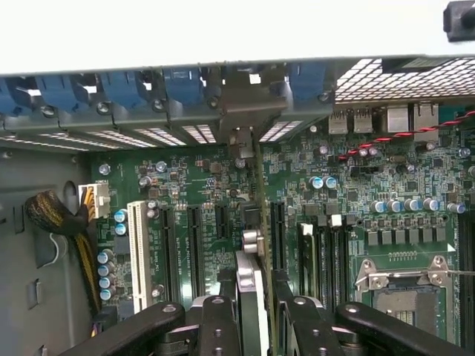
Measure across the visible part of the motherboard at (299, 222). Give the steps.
Physical size ~ 26.5 cm
Edges: (110, 208), (458, 235)
Size in the image = sqrt((458 - 110)**2 + (235 - 208)**2) = 349 px
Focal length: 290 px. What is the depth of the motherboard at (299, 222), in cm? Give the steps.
Depth = focal length * physical size / size in the image = 290 * 26.5 / 349 = 22.0 cm
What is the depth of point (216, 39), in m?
0.066
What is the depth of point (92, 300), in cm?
21.2
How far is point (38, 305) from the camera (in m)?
0.163
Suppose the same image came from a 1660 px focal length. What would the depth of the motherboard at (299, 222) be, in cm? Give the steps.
Depth = focal length * physical size / size in the image = 1660 * 26.5 / 349 = 126.0 cm
